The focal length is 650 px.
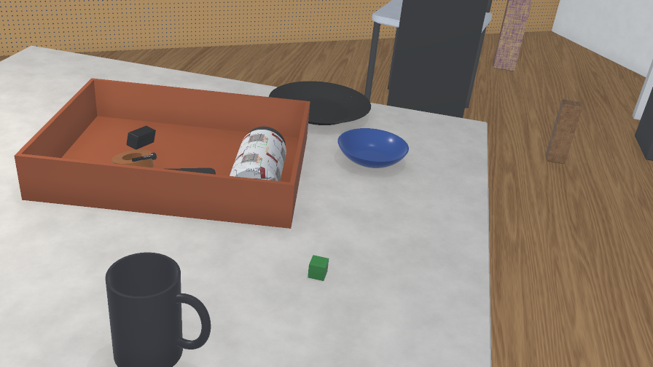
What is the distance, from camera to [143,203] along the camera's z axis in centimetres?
95.1

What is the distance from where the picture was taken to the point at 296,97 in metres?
1.359

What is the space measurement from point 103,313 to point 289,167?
43.5 cm

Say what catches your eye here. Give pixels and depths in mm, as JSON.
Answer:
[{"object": "block", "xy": [141, 137], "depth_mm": 1059}, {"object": "bowl", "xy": [372, 147], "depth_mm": 1196}, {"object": "mug", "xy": [149, 317], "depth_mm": 656}]

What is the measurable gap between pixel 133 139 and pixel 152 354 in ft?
1.538

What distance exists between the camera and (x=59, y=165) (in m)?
0.925

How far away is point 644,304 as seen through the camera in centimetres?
193.2

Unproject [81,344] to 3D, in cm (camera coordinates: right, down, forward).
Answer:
(-27.5, 18.0, 72.8)

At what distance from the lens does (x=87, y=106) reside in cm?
115.8

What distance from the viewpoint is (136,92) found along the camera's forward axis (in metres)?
1.181

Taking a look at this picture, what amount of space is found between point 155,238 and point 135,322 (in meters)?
0.264

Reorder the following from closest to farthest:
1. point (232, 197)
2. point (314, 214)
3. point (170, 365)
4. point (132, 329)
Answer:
1. point (132, 329)
2. point (170, 365)
3. point (232, 197)
4. point (314, 214)

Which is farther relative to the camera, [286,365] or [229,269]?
[229,269]

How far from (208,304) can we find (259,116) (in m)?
0.477

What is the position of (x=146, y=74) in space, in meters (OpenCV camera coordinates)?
(-0.391, -0.236, 1.408)

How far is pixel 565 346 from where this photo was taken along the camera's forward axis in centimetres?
174.3

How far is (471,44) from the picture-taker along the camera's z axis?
209.1cm

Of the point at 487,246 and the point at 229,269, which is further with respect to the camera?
the point at 487,246
